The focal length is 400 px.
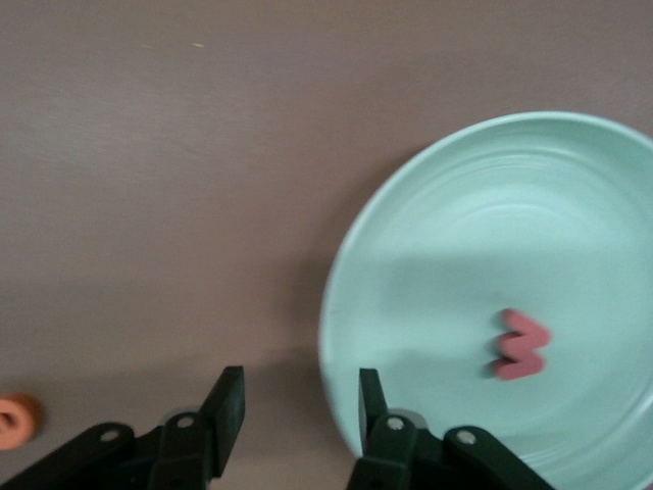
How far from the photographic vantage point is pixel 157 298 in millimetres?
194

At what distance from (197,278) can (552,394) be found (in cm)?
19.5

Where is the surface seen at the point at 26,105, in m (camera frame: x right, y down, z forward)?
(-0.140, -0.065, 0.181)

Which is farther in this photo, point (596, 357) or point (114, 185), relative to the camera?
point (596, 357)

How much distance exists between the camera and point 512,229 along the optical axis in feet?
0.649

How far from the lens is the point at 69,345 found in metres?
0.194

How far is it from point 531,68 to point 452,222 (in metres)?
0.085

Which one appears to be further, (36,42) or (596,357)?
(596,357)

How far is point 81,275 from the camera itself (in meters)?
0.191

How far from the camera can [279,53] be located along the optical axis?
0.185 meters

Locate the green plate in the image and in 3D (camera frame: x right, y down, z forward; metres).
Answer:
[429,256], at (0.050, 0.005, 0.196)

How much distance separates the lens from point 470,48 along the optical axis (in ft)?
0.625

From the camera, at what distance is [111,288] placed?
19.2 centimetres

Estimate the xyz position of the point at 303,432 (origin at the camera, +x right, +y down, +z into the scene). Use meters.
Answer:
(-0.013, 0.097, 0.206)

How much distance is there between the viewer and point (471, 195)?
194mm

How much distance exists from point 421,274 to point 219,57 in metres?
0.142

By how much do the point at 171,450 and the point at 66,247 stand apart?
132mm
